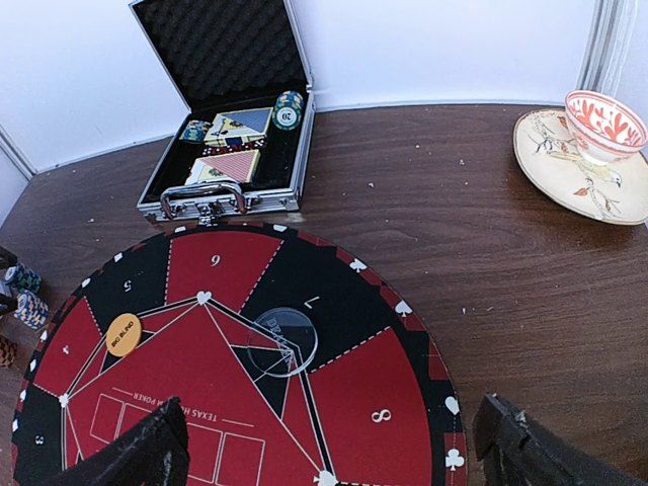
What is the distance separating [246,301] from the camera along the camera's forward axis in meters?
0.311

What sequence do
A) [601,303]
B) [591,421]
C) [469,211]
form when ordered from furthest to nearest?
1. [469,211]
2. [601,303]
3. [591,421]

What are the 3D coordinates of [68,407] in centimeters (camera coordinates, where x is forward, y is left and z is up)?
(26.2, 27.8, -17.8)

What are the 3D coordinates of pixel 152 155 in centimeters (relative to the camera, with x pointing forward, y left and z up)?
(50.4, 29.1, 14.0)

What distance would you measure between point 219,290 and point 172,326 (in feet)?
0.198

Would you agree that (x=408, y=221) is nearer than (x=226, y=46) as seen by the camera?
Yes

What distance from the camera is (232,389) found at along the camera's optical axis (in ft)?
0.857

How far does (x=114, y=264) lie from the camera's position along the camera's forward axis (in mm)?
369

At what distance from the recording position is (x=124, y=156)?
0.525 meters

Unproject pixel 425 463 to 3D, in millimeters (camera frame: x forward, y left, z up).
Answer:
(204, -69, -160)

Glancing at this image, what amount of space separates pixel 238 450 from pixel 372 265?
19.9 centimetres

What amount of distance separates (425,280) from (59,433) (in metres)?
0.410

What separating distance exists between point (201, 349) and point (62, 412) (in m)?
0.193

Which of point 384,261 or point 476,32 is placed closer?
point 384,261

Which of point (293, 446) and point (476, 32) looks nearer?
point (293, 446)

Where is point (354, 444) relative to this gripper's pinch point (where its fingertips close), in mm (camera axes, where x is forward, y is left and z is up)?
(129, -17, -96)

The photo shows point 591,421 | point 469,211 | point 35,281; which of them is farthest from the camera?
point 35,281

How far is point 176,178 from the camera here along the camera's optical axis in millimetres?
413

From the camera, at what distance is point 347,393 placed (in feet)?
0.808

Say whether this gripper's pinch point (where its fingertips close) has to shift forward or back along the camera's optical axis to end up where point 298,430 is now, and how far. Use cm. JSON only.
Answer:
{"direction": "forward", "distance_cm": 14.2}

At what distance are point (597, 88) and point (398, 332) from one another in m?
0.497

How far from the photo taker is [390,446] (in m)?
0.217

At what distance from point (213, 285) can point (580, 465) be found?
327 mm

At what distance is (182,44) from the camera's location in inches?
15.35

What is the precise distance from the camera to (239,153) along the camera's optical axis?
0.415m

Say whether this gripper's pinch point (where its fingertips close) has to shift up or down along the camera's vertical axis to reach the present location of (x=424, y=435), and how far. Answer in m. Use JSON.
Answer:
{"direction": "down", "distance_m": 0.088}

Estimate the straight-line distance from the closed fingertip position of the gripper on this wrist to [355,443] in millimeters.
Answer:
162
